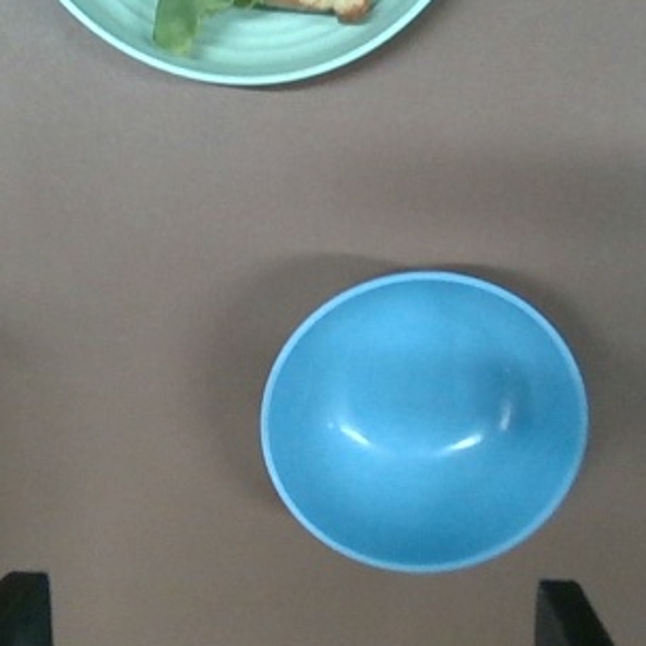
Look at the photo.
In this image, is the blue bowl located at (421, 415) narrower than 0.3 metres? yes
